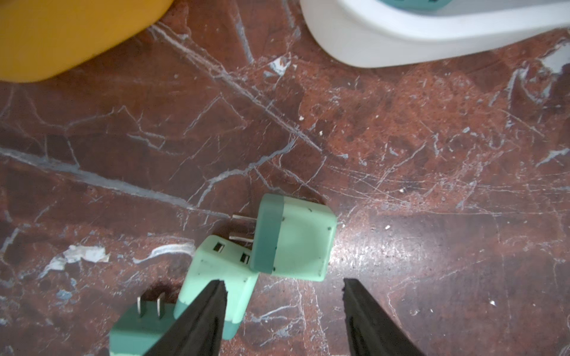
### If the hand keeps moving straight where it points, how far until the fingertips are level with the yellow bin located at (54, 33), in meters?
0.045 m

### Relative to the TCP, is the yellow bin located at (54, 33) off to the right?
No

